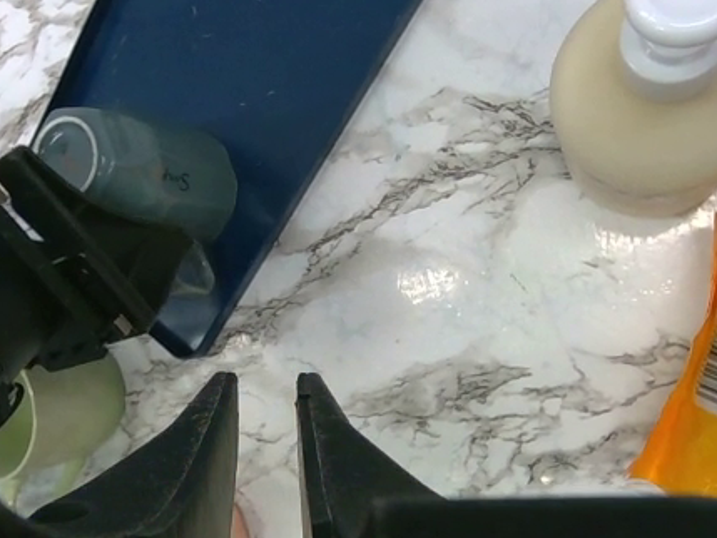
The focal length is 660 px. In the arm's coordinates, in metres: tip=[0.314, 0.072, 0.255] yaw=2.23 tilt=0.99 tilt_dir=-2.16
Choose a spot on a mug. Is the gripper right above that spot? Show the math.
Mug: at (67, 413)
Where the gripper would land: (474, 351)
Gap right in the image ≈ -0.238 m
Gap up in the image ≈ -0.037 m
Image right, in the arm's axes = (cos(yaw), sin(yaw)) = (cos(2.23), sin(2.23)) = (-0.612, 0.790)
Image up, in the arm's axes = (-sin(yaw), cos(yaw)) = (-0.790, -0.612)
Move = gap right × image right + gap up × image up = -0.238 × (-0.612, 0.790) + (-0.037) × (-0.790, -0.612) = (0.175, -0.165) m
Target = tip + move = (0.314, 0.072) + (0.175, -0.165) = (0.489, -0.093) m
Distance to move = √(0.175² + (-0.165)²) = 0.241 m
Lined up (within 0.02 m)? 0.241 ≥ 0.02, so no
